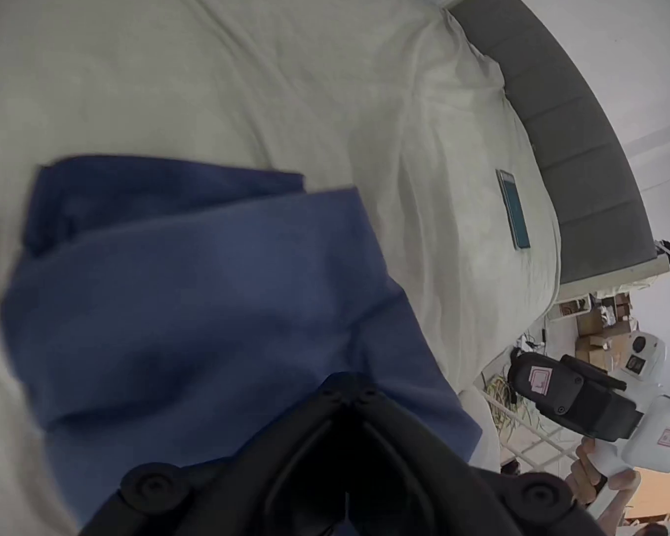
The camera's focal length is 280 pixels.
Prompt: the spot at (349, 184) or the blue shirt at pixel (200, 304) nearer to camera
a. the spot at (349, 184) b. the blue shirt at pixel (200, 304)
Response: b

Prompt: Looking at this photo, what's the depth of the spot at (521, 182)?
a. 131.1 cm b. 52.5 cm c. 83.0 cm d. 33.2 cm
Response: b

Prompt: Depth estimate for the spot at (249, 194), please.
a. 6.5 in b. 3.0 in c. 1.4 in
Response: a

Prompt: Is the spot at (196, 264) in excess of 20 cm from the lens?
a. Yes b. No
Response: b

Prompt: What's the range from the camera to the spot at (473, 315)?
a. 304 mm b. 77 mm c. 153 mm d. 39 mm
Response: a

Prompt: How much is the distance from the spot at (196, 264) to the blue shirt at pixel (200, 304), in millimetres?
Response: 20 mm

